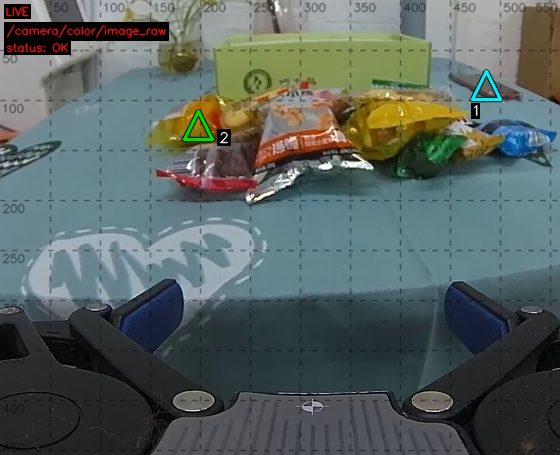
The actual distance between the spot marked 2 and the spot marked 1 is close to 499 millimeters.
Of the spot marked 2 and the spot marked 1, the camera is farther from the spot marked 1.
